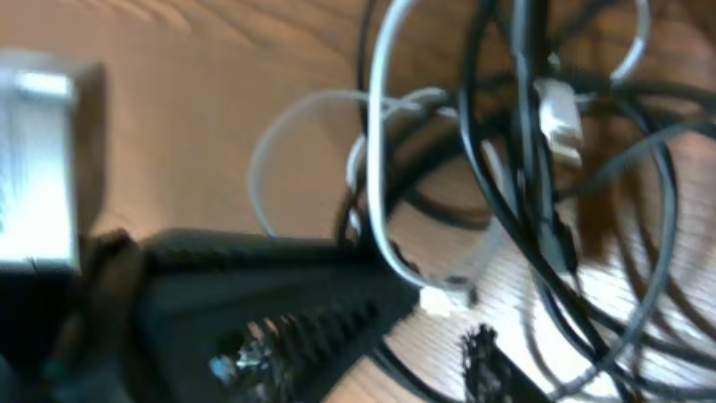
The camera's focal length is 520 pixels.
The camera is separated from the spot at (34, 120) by 0.11 m.
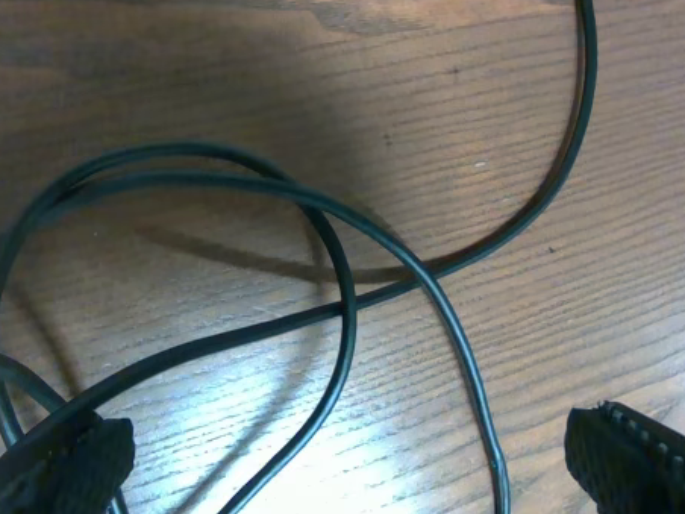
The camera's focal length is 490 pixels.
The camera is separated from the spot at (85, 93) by 0.15 m.
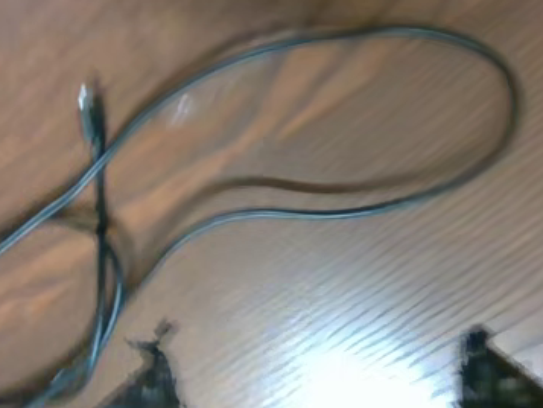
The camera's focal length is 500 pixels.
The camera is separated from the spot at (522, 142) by 0.24 m.
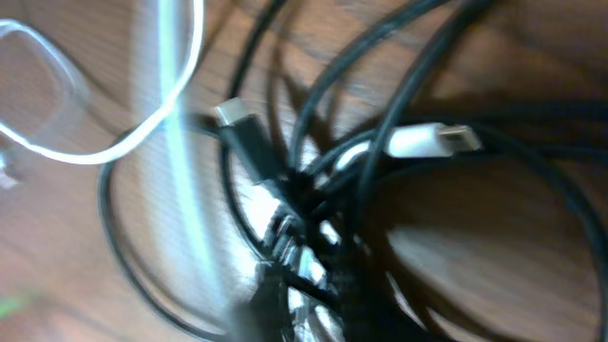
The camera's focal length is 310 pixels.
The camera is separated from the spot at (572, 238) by 0.09 m.
